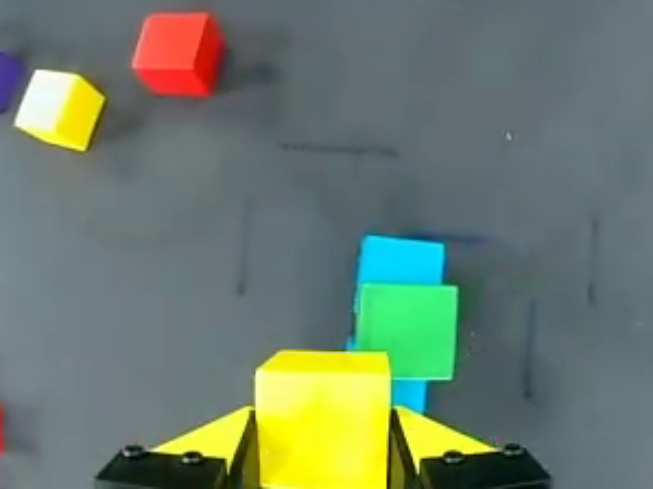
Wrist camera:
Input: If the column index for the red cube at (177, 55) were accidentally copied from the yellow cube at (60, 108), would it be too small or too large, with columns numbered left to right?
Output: too small
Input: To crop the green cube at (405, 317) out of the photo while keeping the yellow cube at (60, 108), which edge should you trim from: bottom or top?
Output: bottom
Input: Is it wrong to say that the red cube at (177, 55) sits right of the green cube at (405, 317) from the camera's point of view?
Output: yes
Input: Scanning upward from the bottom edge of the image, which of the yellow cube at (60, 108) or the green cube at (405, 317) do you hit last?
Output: the yellow cube
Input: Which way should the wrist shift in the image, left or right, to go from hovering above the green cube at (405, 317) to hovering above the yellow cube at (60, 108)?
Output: left
